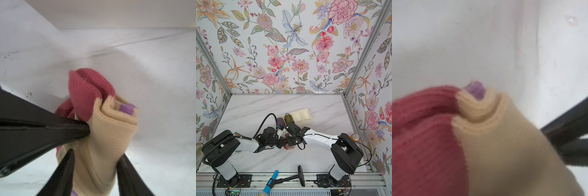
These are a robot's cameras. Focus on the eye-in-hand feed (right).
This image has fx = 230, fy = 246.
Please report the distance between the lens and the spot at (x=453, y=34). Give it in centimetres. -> It's about 14.6 centimetres away.
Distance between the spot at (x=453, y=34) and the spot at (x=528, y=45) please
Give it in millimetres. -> roughly 69 millimetres
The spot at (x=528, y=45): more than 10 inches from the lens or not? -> nope
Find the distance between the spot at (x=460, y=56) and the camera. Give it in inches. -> Roughly 5.7 inches from the viewpoint.
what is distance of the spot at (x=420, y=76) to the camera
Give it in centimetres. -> Approximately 12.5 centimetres.
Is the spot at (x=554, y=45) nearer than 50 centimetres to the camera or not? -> yep
